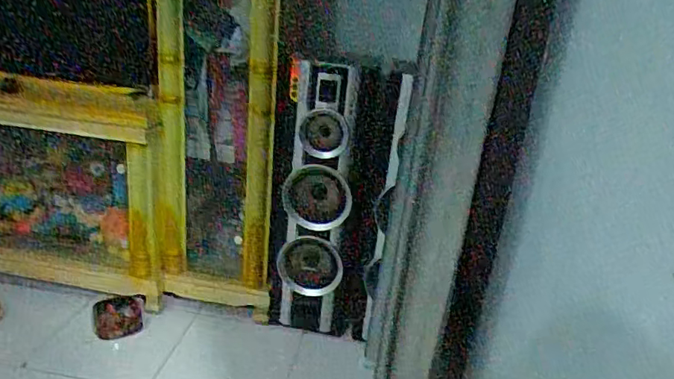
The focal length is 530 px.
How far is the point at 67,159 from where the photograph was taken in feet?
6.239

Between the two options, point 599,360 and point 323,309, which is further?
point 323,309

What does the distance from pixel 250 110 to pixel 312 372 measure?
832 millimetres

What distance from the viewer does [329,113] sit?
1503mm

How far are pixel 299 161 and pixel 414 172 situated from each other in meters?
0.382

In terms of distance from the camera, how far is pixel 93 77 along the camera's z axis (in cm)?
167.8

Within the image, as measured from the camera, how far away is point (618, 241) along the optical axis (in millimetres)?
994

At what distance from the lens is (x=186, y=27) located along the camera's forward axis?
4.993 ft

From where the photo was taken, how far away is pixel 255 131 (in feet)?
5.417

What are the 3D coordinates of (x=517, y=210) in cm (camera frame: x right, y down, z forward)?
(35.5, 4.0, 104.8)

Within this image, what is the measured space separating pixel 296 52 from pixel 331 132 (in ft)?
0.851

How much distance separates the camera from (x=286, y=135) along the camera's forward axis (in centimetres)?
163.0

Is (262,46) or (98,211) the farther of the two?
(98,211)

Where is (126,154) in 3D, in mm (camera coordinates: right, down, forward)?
(-691, -116, 1751)

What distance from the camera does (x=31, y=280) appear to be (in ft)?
6.051

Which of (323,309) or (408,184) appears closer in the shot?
(408,184)

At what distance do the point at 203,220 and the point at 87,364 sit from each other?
568 millimetres

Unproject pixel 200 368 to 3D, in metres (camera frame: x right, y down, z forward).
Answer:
(-0.420, 0.554, 1.649)

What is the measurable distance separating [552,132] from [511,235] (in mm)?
281

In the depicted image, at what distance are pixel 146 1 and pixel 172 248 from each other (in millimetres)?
818

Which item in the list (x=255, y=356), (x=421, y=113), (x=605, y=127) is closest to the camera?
(x=605, y=127)

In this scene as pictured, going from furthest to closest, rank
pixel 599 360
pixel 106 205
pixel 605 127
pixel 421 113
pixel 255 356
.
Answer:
pixel 106 205 → pixel 255 356 → pixel 421 113 → pixel 599 360 → pixel 605 127

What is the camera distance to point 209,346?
1.732 metres
